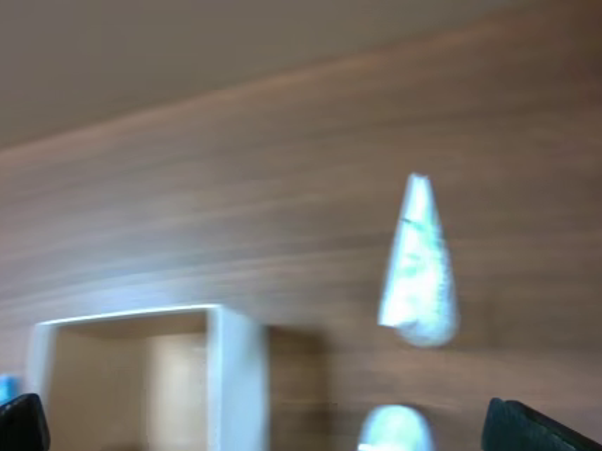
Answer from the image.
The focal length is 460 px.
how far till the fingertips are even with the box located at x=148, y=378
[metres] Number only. 0.304
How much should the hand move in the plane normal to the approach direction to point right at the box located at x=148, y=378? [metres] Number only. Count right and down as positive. [-0.136, 0.247]
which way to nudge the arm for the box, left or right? left
